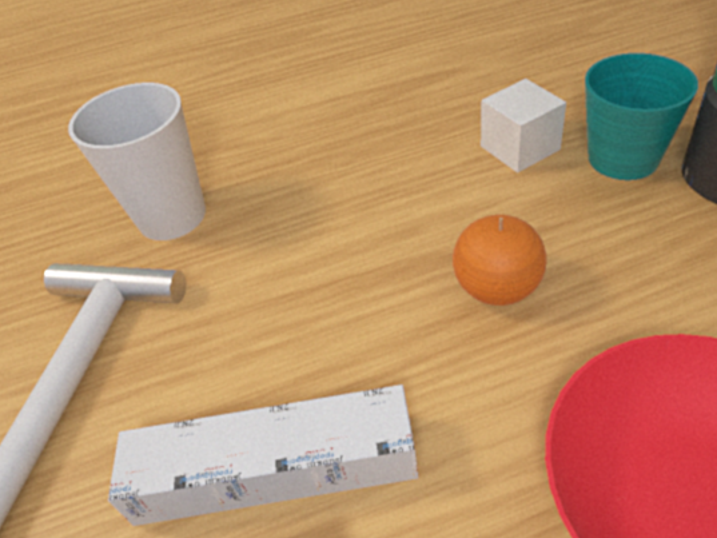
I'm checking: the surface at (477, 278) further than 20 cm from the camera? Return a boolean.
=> True
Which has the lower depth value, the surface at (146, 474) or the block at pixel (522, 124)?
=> surface at (146, 474)
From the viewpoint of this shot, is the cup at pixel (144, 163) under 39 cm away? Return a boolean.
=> False
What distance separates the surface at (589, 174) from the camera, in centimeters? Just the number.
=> 56.2
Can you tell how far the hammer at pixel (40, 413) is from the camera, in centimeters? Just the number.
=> 43.7
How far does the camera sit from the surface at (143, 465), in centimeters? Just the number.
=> 38.2
